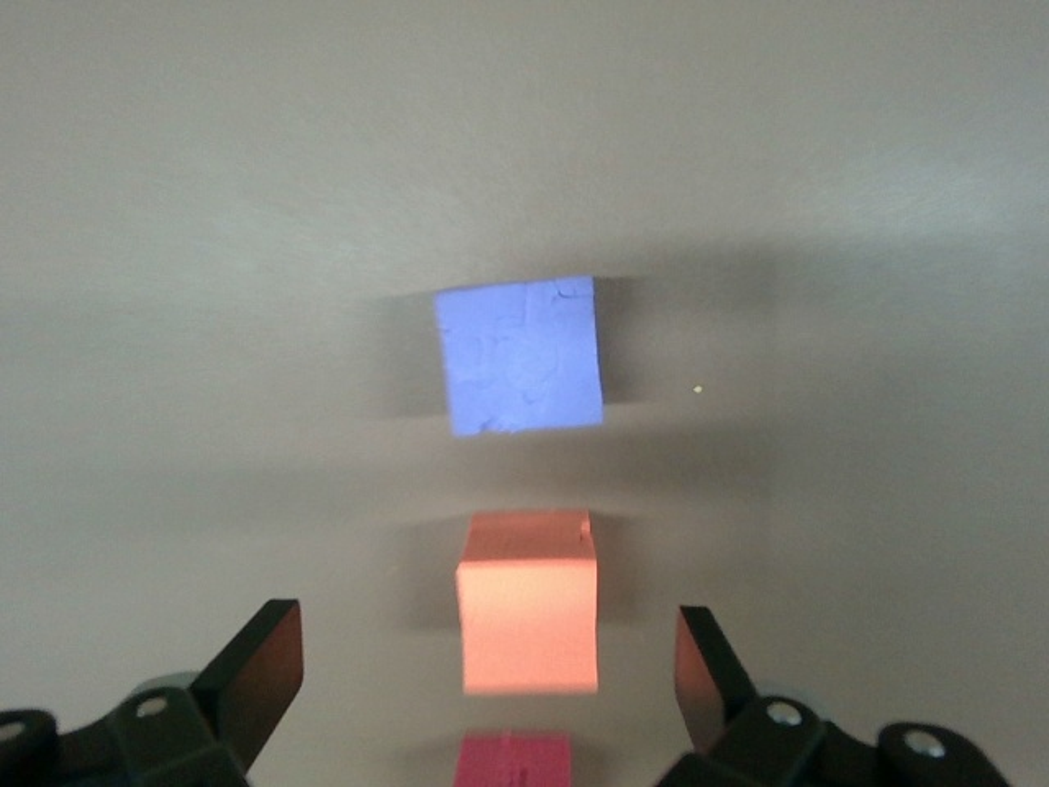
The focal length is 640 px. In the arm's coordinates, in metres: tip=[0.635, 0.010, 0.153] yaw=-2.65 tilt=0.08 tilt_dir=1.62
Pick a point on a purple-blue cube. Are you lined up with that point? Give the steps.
Purple-blue cube: pixel (518, 343)
Where the gripper would land: (520, 472)
Offset right in the picture ≈ 0.004 m
Offset up in the picture ≈ 0.069 m
Picture right, in the arm's axes = (cos(yaw), sin(yaw)) = (cos(-2.65), sin(-2.65)) = (-0.882, -0.472)
Picture up, in the arm's axes = (-sin(yaw), cos(yaw)) = (0.472, -0.882)
Move = offset right · picture right + offset up · picture up = 0.004 · (-0.882, -0.472) + 0.069 · (0.472, -0.882) = (0.029, -0.063) m
Target = tip + move = (0.635, 0.010) + (0.029, -0.063) = (0.664, -0.053) m
Length of the move = √(0.029² + (-0.063)²) = 0.069 m
Lined up (within 0.02 m)? 0.069 ≥ 0.02, so no
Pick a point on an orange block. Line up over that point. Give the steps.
Orange block: pixel (526, 574)
Where the gripper would land: (520, 472)
Offset right in the picture ≈ 0.005 m
Offset up in the picture ≈ -0.028 m
Picture right, in the arm's axes = (cos(yaw), sin(yaw)) = (cos(-2.65), sin(-2.65)) = (-0.882, -0.472)
Picture up, in the arm's axes = (-sin(yaw), cos(yaw)) = (0.472, -0.882)
Move = offset right · picture right + offset up · picture up = 0.005 · (-0.882, -0.472) + (-0.028) · (0.472, -0.882) = (-0.018, 0.022) m
Target = tip + move = (0.635, 0.010) + (-0.018, 0.022) = (0.617, 0.032) m
Length of the move = √((-0.018)² + 0.022²) = 0.028 m
Lined up already (within 0.02 m)? 0.028 ≥ 0.02, so no
